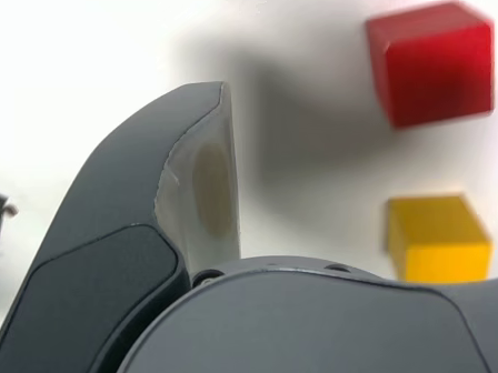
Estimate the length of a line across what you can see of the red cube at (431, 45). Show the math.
Real span ≈ 5.2 cm
Edges: (425, 5), (444, 119)
Span in pixels = √((444 − 425)² + (119 − 5)²) = 116 px
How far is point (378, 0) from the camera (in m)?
0.197
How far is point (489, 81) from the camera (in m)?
0.175
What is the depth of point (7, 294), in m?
0.326
